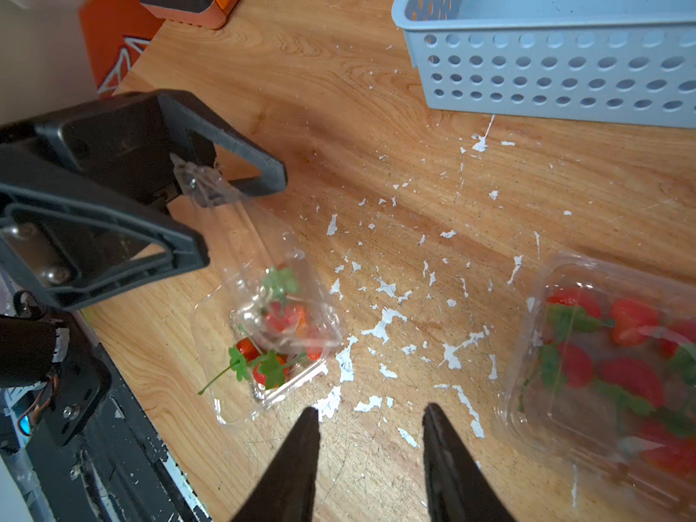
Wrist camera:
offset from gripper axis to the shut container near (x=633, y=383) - Right: 5.9 inches / down: 2.0 inches.
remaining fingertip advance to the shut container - 2.4 inches.
